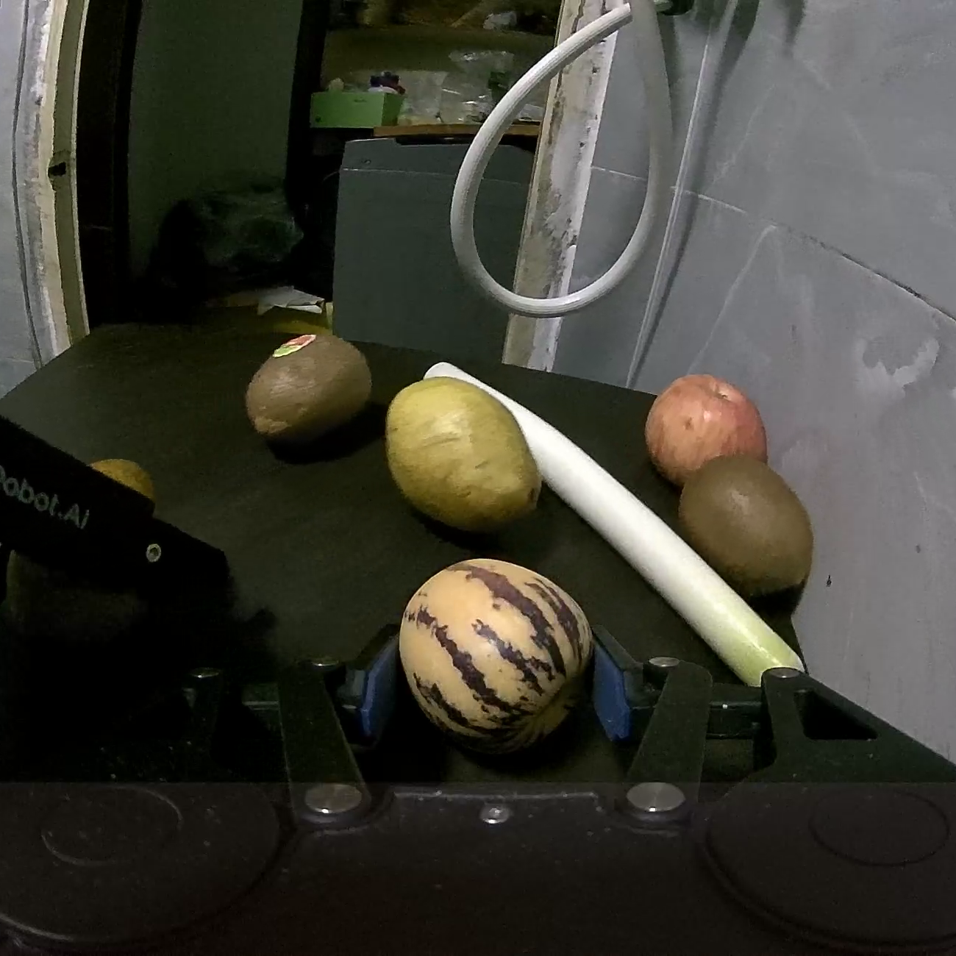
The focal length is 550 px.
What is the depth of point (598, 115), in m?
0.447
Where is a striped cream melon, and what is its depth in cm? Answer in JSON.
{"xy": [496, 654], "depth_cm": 11.1}
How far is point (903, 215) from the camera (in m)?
0.150
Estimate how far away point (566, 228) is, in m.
0.532
